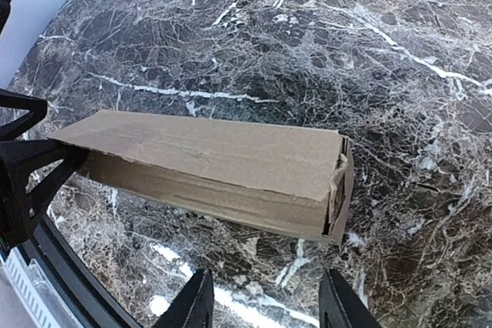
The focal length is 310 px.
1. Forward distance along the gripper's axis, fingertips to the cardboard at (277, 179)?
5.4 centimetres along the approach axis.
2. Relative to the gripper, how far over to the left or right is the cardboard?
Best guess: 0.5 centimetres right.
